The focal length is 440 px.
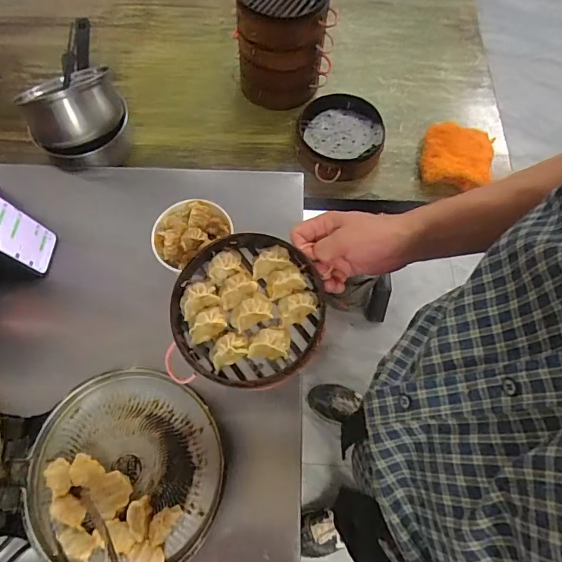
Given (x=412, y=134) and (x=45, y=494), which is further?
(x=412, y=134)

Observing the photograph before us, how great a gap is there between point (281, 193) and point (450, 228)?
377 mm

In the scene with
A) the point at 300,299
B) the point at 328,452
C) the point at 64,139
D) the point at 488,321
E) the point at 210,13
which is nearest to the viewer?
the point at 488,321

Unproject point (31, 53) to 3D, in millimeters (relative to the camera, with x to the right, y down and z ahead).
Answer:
(-600, -548, 1009)

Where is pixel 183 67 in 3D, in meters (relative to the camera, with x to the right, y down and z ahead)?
(-0.227, -0.496, 0.995)

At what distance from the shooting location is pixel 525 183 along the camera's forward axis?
465mm

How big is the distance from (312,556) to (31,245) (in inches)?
42.22

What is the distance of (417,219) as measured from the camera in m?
0.49

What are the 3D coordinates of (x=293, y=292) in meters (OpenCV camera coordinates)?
(0.013, 0.012, 0.494)

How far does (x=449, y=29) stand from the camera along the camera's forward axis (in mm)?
1081

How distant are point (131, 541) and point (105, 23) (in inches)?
42.14

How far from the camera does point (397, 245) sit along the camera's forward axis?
1.582 ft

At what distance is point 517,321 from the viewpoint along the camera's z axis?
308mm

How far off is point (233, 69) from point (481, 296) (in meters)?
0.85

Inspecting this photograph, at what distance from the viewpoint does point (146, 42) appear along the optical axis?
3.331ft

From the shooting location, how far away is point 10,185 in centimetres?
77.3

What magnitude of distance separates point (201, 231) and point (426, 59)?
2.507 ft

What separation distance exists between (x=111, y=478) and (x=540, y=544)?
46.0 centimetres

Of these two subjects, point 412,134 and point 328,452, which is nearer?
point 412,134

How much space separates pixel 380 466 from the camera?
38.0 cm

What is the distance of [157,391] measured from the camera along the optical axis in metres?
0.60

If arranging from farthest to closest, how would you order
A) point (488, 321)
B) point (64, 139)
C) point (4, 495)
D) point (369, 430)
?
point (64, 139) > point (4, 495) > point (369, 430) > point (488, 321)

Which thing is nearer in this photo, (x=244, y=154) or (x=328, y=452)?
(x=244, y=154)
